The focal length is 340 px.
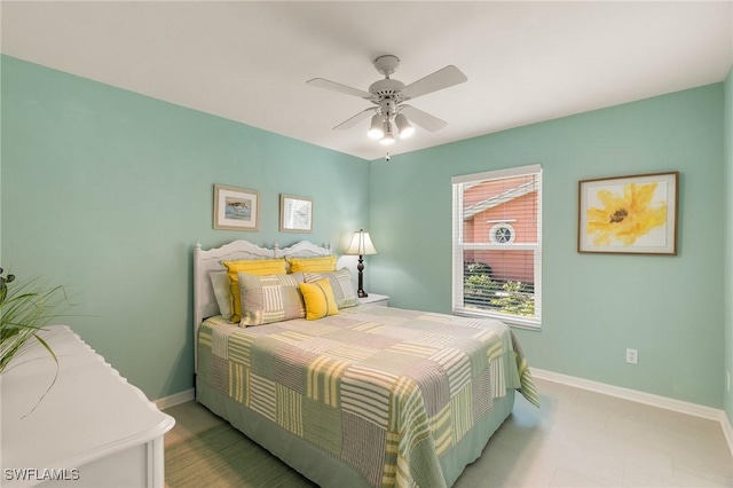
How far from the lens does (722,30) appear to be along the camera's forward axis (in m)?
1.84

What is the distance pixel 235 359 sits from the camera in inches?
91.2

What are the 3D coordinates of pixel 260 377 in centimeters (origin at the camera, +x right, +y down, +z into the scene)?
(-66, 84, 210)

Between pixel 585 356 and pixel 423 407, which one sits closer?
pixel 423 407

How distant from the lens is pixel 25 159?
84.4 inches

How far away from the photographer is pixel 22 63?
7.02 feet

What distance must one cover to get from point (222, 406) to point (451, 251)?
2.70 meters

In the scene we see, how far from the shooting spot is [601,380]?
9.59ft

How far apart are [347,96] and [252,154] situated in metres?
1.21

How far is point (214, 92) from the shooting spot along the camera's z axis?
2.60m

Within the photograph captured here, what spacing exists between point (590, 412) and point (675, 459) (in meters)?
0.58

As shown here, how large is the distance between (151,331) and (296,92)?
7.21ft

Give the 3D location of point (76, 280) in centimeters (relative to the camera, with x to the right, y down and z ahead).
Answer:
(-201, 25, 232)

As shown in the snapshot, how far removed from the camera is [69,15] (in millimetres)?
1750

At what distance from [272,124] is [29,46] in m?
1.67

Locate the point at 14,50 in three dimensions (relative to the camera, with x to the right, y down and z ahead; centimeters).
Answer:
(-216, -118, 205)

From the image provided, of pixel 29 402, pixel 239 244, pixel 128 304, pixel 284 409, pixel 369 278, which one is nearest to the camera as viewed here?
pixel 29 402

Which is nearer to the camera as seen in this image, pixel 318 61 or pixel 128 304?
pixel 318 61

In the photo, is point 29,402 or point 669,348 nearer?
point 29,402

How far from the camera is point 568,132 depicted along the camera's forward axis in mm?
3066

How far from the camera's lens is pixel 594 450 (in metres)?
2.10

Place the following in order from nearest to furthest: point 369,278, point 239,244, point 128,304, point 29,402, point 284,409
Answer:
point 29,402, point 284,409, point 128,304, point 239,244, point 369,278

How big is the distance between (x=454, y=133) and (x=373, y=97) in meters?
1.71
